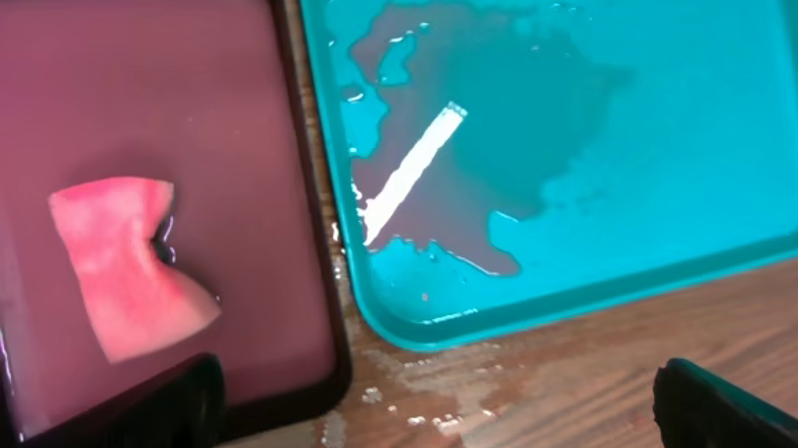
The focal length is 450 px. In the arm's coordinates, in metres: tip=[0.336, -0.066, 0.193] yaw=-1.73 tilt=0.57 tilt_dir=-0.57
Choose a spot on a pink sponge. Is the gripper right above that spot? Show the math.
Pink sponge: pixel (130, 262)
Going straight down, the gripper lands at: (364, 293)
Error right in the image ≈ -0.122 m
Error up in the image ≈ 0.020 m
Image right, in the arm's axes = (cos(yaw), sin(yaw)) = (cos(-1.73), sin(-1.73)) = (-0.159, -0.987)
Image up, in the arm's axes = (-sin(yaw), cos(yaw)) = (0.987, -0.159)
Move = error right * image right + error up * image up = -0.122 * (-0.159, -0.987) + 0.020 * (0.987, -0.159) = (0.039, 0.117) m
Target = tip + move = (0.336, -0.066) + (0.039, 0.117) = (0.375, 0.051) m
Distance to move = sqrt(0.039^2 + 0.117^2) = 0.123 m
Lined up (within 0.02 m)? 0.123 >= 0.02, so no
